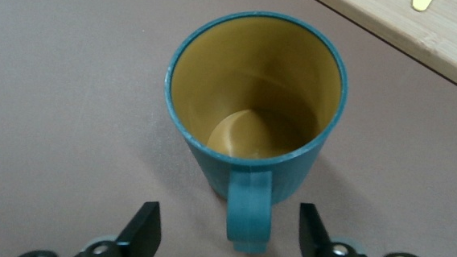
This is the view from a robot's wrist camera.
Subtracting the camera distance of the handle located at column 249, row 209 from that of the cup, is the result negative or positive?
=> Positive.
If depth keying removed only the more distant of the cup and the handle, would the handle stay in the picture?
=> Yes.
